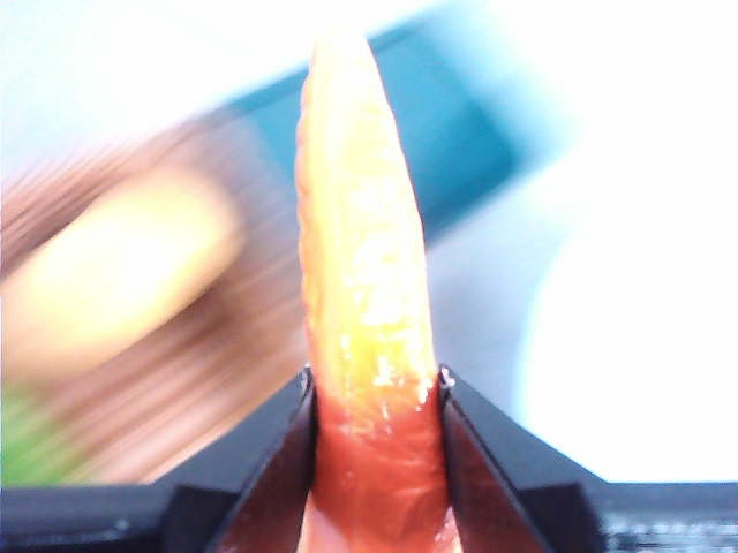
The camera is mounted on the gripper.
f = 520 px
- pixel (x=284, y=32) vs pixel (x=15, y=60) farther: pixel (x=284, y=32)
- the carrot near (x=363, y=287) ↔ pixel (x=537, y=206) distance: 12.8 inches
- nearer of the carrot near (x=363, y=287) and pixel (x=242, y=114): the carrot near (x=363, y=287)
